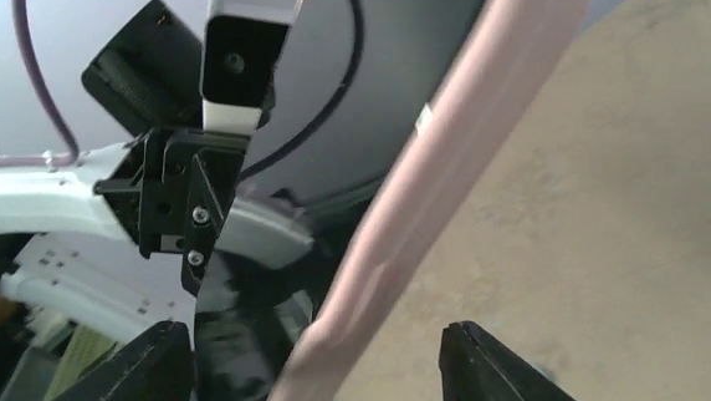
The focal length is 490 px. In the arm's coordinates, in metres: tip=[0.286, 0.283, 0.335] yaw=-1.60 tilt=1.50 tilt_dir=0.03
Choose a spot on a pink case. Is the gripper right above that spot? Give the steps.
Pink case: at (532, 13)
Where the gripper would land: (316, 348)
Error right in the image ≈ 0.059 m
Error up in the image ≈ -0.013 m (as if seen from straight overhead; perspective puts the point's pixel above the landing spot)
Image right, in the arm's axes = (cos(yaw), sin(yaw)) = (cos(-1.60), sin(-1.60)) = (-0.029, -1.000)
Image up, in the arm's axes = (-sin(yaw), cos(yaw)) = (1.000, -0.029)
Move = error right × image right + error up × image up = 0.059 × (-0.029, -1.000) + (-0.013) × (1.000, -0.029) = (-0.015, -0.059) m
Target = tip + move = (0.286, 0.283) + (-0.015, -0.059) = (0.271, 0.224) m
Distance to move = √((-0.015)² + (-0.059)²) = 0.061 m
Lined up (within 0.02 m)? 0.061 ≥ 0.02, so no
